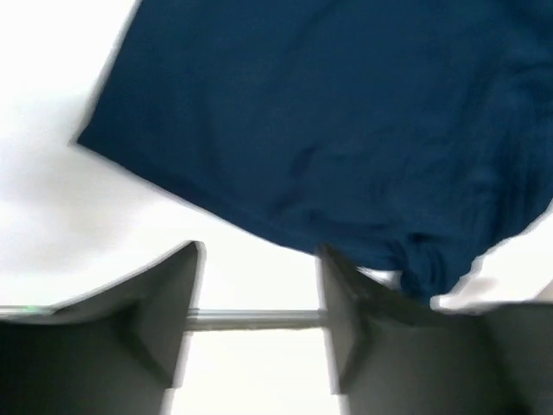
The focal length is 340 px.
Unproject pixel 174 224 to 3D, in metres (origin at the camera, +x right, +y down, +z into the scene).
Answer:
(-0.072, 0.010, 0.255)

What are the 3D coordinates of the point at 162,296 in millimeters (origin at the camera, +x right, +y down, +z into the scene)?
(-32, 25, 100)

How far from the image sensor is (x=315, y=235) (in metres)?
0.311

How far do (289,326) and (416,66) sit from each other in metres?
0.291

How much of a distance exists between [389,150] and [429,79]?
62mm

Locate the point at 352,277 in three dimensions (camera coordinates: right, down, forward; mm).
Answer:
(24, 20, 100)

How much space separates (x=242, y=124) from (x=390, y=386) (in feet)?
0.632

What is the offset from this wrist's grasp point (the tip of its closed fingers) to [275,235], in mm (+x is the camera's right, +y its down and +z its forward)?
(10, 5, 144)

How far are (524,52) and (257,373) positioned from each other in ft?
1.407

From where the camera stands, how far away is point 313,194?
284mm

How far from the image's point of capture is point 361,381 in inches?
3.00

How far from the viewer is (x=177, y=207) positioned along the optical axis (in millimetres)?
248

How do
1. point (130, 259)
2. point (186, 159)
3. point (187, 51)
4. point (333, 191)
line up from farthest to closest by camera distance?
point (333, 191) > point (130, 259) > point (186, 159) > point (187, 51)

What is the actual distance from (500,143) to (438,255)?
131 millimetres

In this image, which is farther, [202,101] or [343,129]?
[343,129]

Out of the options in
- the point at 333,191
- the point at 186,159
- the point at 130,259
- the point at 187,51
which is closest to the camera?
the point at 187,51

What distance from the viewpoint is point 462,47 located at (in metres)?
0.260

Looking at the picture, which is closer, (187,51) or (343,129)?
(187,51)

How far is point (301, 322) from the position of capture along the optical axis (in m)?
0.395

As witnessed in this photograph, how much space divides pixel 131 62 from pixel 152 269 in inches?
5.16

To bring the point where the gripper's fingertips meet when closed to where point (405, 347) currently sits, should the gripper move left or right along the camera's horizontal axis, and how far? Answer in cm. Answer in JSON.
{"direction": "right", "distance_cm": 2.6}

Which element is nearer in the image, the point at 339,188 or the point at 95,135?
the point at 95,135

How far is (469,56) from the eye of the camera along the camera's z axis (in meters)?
0.268

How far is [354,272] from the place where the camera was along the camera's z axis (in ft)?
0.343

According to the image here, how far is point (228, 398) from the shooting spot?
421mm

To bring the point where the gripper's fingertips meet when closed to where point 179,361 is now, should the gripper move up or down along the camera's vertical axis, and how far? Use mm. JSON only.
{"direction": "down", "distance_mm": 36}

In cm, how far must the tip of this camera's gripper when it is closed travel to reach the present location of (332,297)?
4.8
